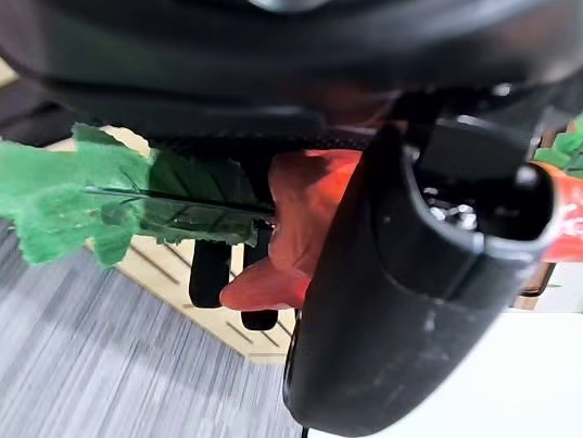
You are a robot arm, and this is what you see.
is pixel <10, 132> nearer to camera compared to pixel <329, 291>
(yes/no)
no

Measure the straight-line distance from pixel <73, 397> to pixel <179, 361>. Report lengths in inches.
13.4

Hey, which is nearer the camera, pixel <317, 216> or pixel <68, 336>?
pixel <317, 216>

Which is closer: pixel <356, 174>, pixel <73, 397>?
pixel <356, 174>

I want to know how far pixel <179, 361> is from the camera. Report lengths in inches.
40.9

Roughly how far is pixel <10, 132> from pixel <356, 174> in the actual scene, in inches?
26.1

